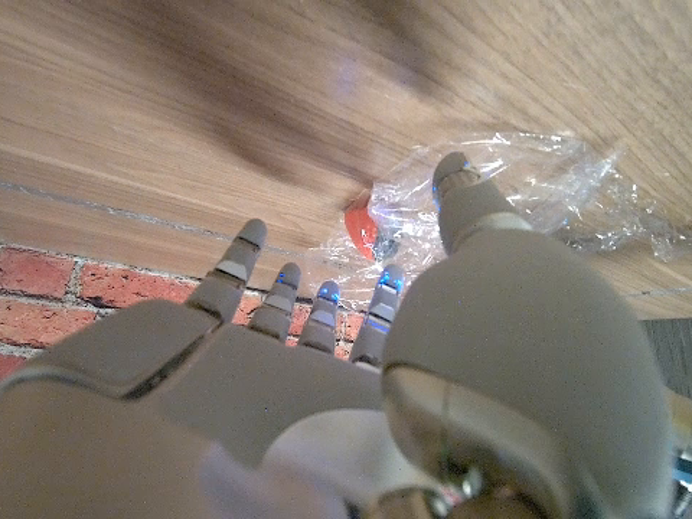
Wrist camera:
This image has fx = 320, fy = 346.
farthest of the surface at (218, 156) and the surface at (131, 250): The surface at (131, 250).
closer: the surface at (358, 68) or the surface at (661, 280): The surface at (358, 68).
estimated 3D distance, the surface at (622, 48) to the surface at (293, 242): 28.9 centimetres.
Euclidean the surface at (218, 156)–the surface at (358, 68): 11.4 centimetres.
the surface at (622, 48) range from camera: 12.3 centimetres.
line length the surface at (661, 280) to the surface at (72, 291): 78.9 centimetres.
